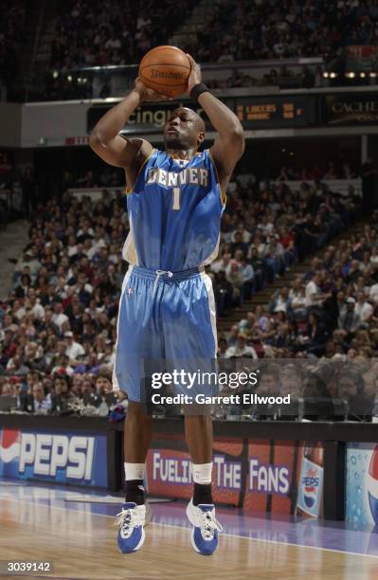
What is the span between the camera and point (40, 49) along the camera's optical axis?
91.8 ft

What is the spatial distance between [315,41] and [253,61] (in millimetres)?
1463

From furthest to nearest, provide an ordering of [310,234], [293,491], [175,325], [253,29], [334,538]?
[253,29] → [310,234] → [293,491] → [334,538] → [175,325]

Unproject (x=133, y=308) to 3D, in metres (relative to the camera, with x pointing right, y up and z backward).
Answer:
(-0.32, -0.11, -6.04)

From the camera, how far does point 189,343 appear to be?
19.5ft

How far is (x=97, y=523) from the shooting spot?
9.65 meters

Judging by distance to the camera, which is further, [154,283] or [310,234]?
[310,234]

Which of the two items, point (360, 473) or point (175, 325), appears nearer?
point (175, 325)

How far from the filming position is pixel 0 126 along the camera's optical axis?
86.1ft

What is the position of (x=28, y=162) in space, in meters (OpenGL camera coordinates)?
(-4.37, 3.48, -28.44)

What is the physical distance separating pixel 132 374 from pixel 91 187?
808 inches

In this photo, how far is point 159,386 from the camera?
20.3 feet

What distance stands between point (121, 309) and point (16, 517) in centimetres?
448

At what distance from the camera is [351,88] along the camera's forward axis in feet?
68.0

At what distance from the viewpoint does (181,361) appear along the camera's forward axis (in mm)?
5910

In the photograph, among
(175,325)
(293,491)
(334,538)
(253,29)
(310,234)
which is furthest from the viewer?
(253,29)

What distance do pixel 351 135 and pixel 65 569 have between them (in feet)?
61.0

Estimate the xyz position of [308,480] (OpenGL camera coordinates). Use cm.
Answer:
(121, -194, -1058)

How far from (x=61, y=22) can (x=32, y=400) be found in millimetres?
16008

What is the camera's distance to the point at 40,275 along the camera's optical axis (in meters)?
20.9

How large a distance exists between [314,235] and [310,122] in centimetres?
303

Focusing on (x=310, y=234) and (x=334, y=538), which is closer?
(x=334, y=538)

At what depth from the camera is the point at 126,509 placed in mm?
5961
